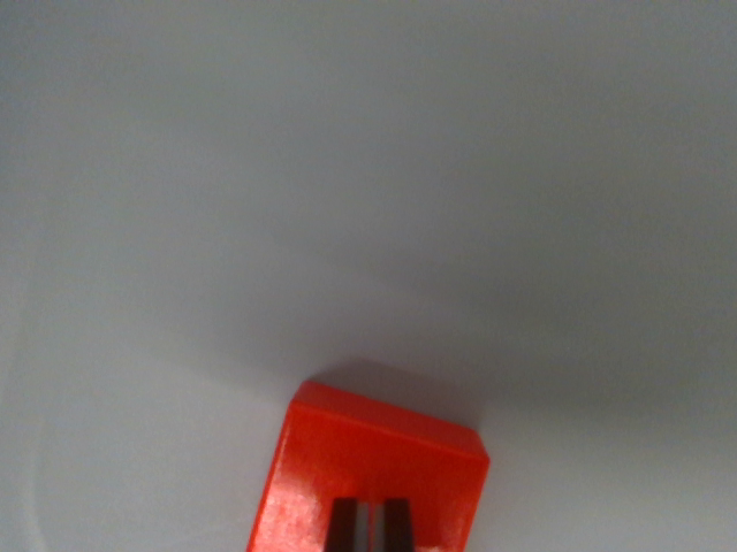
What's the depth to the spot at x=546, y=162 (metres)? 0.161 m
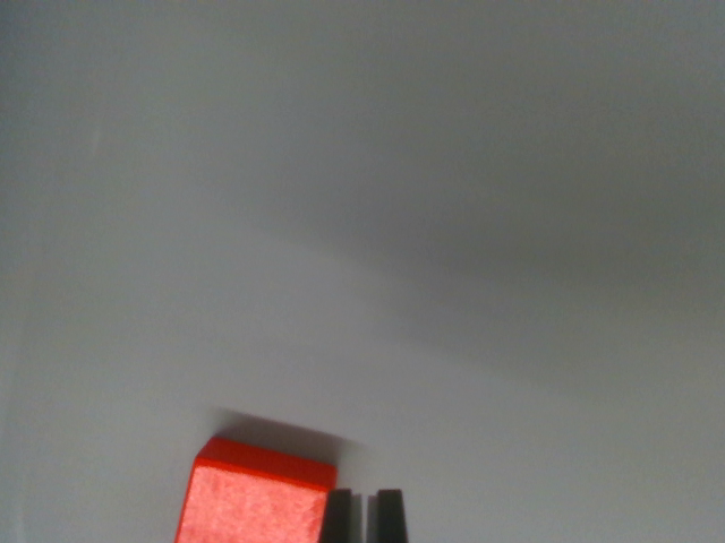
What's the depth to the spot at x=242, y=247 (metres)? 0.230 m
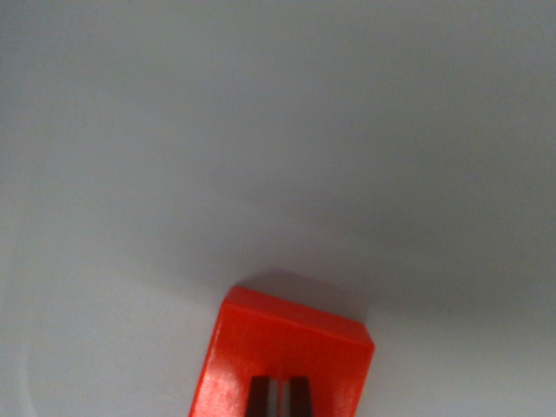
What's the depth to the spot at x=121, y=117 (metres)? 0.162 m
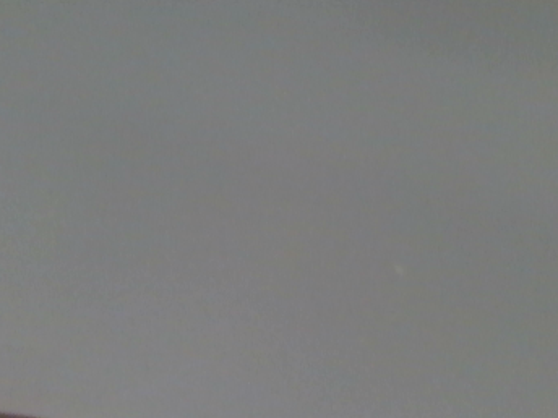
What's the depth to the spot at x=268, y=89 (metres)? 0.396 m
